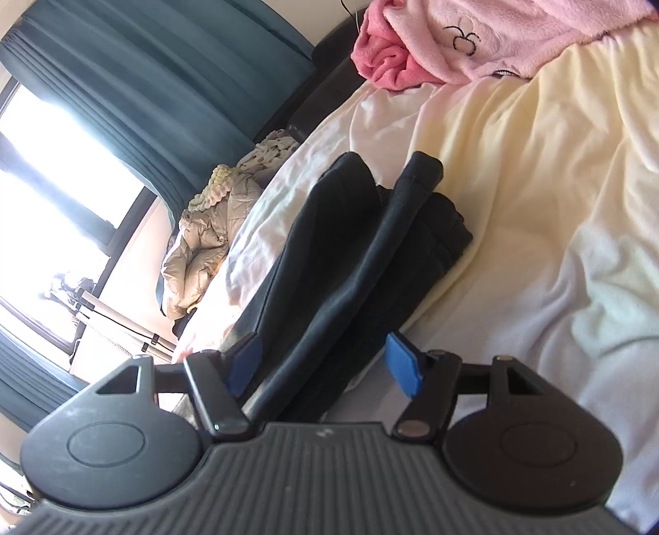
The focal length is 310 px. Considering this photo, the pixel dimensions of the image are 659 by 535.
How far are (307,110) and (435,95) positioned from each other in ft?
2.059

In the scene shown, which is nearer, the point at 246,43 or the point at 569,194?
the point at 569,194

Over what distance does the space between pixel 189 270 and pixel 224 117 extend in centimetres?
79.0

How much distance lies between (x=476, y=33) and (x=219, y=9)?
1.610 m

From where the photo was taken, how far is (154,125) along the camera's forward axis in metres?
1.214

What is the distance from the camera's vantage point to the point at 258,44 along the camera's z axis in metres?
1.337

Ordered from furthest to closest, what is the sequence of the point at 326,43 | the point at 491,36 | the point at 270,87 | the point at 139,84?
the point at 270,87 > the point at 326,43 > the point at 139,84 > the point at 491,36

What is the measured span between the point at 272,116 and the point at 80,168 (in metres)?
1.134

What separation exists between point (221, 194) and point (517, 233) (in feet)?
3.392

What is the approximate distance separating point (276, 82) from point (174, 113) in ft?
1.873

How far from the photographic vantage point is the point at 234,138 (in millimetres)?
1402

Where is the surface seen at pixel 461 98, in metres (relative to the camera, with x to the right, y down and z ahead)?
(0.156, -0.187, 0.284)

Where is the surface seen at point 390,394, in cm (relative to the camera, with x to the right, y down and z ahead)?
(4.1, 7.9, 17.3)

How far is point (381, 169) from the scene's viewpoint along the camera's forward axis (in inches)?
12.34

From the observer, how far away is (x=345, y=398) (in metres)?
0.194

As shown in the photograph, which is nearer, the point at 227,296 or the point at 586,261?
the point at 586,261

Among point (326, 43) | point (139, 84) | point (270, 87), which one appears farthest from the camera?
point (270, 87)

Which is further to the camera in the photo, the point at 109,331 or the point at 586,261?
the point at 109,331

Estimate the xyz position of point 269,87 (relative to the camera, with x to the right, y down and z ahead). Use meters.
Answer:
(-0.283, -0.948, 1.438)

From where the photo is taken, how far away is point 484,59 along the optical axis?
0.287 meters

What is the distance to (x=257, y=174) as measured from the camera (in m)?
1.117

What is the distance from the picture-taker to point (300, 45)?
56.18 inches

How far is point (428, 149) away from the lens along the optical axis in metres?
0.275
